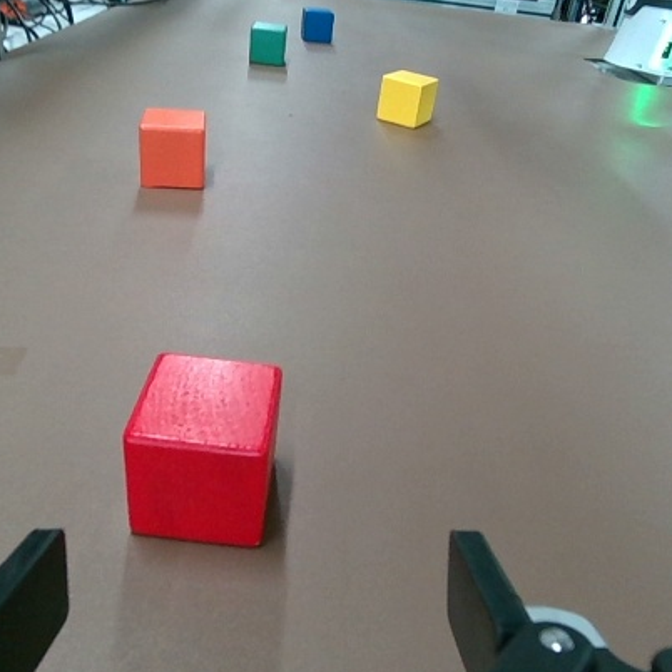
> With zero at the image's left edge, would a horizontal ruler reading at the red block at <199, 437> exceed one at the blue cube at <318, 22>?
a: yes
b: no
b
> Sweeping upward from the bottom border of the picture, would the red block at <199, 437> be reached after the blue cube at <318, 22>?
a: yes
b: no
b
> Of the two sideways gaps around the red block at <199, 437>, is the gap to the left border the larger one?
a: no
b: yes
a
